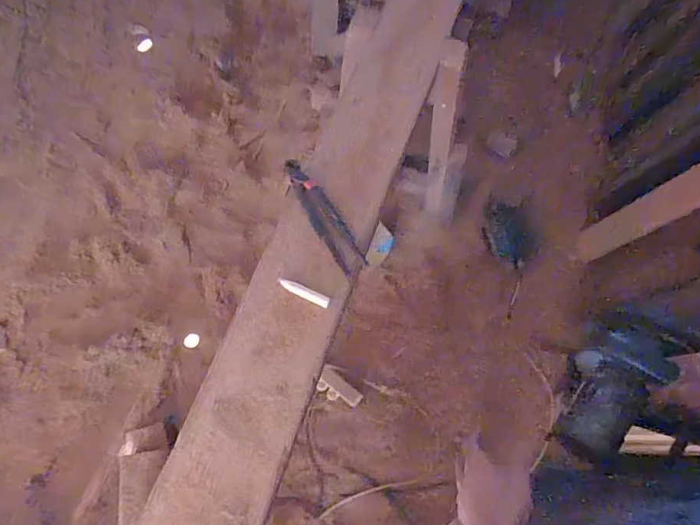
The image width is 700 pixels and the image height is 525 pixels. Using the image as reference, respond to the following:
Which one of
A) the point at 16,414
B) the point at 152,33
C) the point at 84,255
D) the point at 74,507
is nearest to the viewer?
the point at 74,507

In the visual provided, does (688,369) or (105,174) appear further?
(105,174)

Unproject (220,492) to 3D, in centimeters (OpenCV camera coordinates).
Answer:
(-16.1, 28.6, 54.7)

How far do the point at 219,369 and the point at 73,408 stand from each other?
38.99 inches

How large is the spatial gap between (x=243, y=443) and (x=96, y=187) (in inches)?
59.07

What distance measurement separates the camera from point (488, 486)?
50.8 centimetres

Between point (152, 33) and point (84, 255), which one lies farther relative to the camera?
point (152, 33)

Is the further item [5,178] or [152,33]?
[152,33]

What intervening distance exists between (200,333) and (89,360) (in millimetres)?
310

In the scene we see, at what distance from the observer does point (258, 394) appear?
1.968 feet

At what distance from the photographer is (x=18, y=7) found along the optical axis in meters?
1.995

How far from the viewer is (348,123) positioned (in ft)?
5.004

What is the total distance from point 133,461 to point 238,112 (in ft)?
3.869

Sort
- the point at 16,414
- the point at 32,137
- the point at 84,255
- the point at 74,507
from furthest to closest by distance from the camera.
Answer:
the point at 32,137 → the point at 84,255 → the point at 16,414 → the point at 74,507

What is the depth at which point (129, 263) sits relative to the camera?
1.550m

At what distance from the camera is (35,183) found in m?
1.671

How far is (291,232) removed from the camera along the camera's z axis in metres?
0.699

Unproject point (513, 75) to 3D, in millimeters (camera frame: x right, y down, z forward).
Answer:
(291, -331, 804)

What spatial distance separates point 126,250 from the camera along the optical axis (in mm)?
1549

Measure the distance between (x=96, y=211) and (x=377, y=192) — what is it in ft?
3.459

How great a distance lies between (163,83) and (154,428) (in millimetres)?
1259

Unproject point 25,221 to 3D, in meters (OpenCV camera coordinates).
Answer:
(-1.166, -0.141, 1.679)

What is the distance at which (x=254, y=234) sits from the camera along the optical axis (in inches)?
60.93
